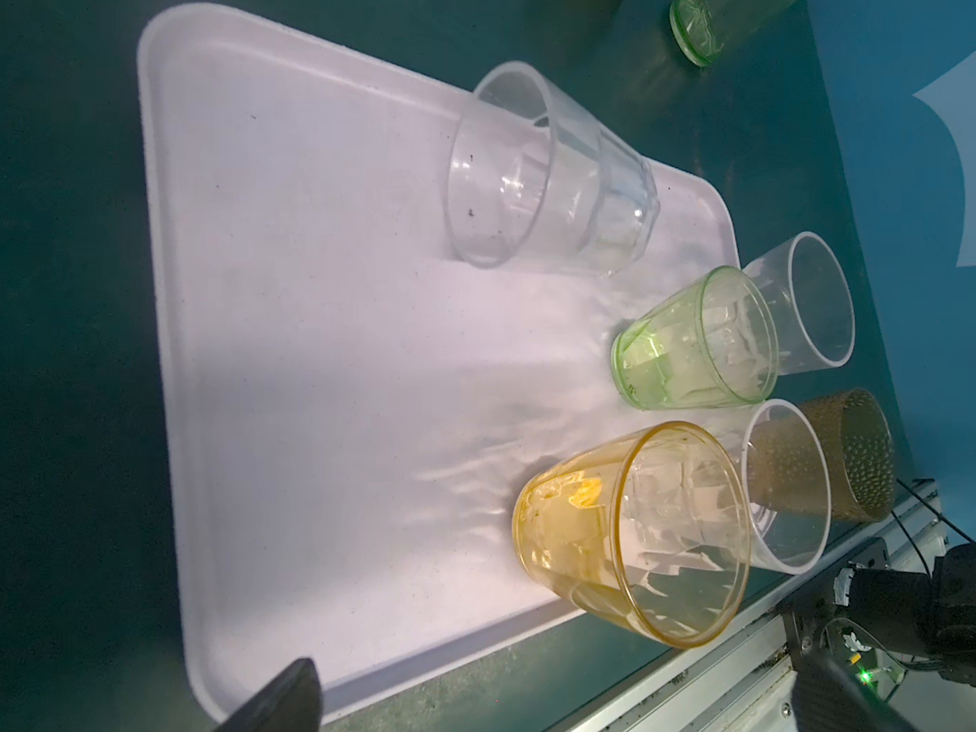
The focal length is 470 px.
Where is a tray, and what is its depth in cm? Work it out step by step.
Pixel: (381, 381)
Edge pixels: (431, 79), (476, 657)
Apparent size = sqrt((476 - 431)**2 + (657 - 79)**2) = 580 px
Physical size ~ 27.1 cm
Depth = focal length * physical size / apparent size = 470 * 27.1 / 580 = 22.0 cm
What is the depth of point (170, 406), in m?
0.163
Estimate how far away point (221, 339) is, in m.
0.179
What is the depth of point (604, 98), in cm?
34.1
